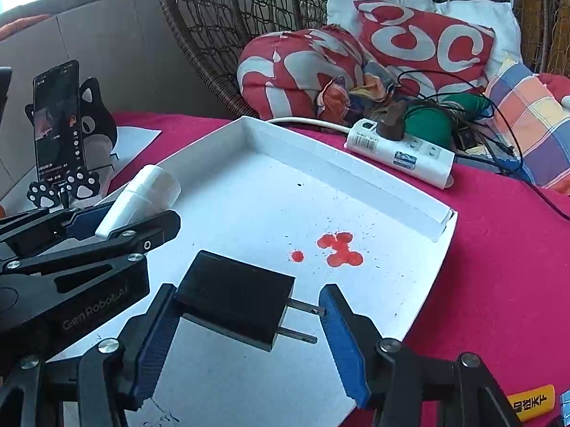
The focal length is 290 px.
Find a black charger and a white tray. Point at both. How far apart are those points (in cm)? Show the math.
Black charger: at (237, 299), depth ≈ 10.8 cm
White tray: at (234, 412), depth ≈ 15.0 cm
Difference across the image ≈ 9.2 cm
Depth difference = 15.0 - 10.8 = 4.2 cm
Total distance = √(difference across the image² + depth difference²) = √(9.2² + 4.2²) = 10.1 cm
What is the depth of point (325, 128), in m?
0.349
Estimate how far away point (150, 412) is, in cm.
15.1
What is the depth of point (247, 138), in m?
0.336
